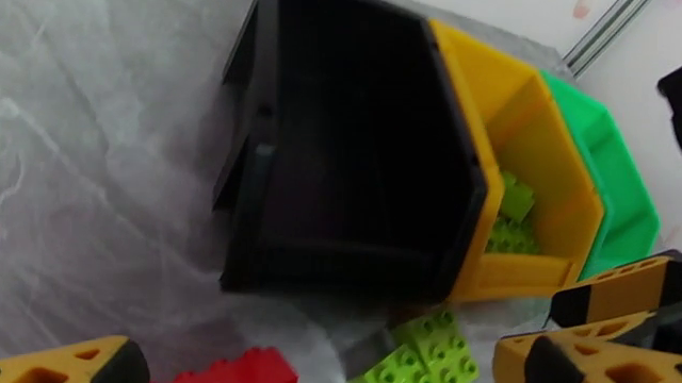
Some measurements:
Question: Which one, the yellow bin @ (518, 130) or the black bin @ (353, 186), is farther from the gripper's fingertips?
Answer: the yellow bin

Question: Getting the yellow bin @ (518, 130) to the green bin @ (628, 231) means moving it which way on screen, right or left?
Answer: right

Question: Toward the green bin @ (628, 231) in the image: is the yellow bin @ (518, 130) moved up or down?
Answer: down

